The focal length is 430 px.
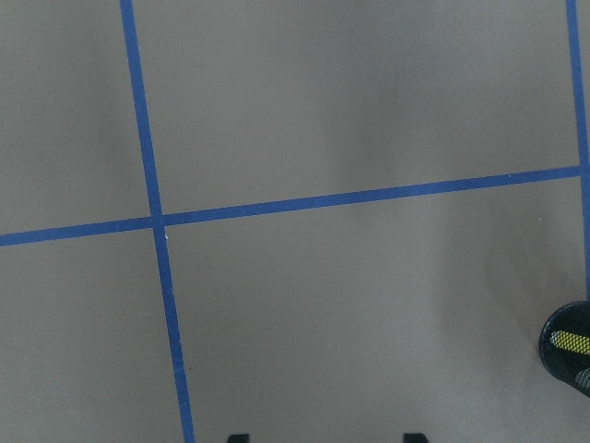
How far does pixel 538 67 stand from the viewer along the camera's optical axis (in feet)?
1.292

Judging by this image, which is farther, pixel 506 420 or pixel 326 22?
pixel 506 420

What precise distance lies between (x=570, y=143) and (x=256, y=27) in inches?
12.17

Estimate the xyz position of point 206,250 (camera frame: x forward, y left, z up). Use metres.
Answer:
(0.385, 0.080, -0.025)

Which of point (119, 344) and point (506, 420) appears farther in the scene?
point (506, 420)

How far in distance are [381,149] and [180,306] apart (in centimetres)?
23.1

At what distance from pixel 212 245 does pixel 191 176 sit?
0.064 m

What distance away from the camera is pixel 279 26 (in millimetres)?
374

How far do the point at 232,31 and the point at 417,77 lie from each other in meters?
0.169

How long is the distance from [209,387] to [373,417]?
159mm

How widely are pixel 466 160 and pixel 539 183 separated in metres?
0.076

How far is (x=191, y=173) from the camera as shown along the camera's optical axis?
37.9cm

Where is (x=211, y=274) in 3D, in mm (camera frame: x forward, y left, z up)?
(387, 76, -46)

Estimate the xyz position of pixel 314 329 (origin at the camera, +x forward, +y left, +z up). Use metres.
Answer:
(0.398, -0.018, -0.099)

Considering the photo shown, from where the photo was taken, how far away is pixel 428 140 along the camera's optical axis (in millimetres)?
392

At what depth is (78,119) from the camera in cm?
36.8

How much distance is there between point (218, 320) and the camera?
0.391 meters

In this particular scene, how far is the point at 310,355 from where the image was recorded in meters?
0.400

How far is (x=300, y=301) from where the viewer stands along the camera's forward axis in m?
0.395

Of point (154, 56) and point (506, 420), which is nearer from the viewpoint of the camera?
point (154, 56)

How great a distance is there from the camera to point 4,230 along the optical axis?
1.217 feet
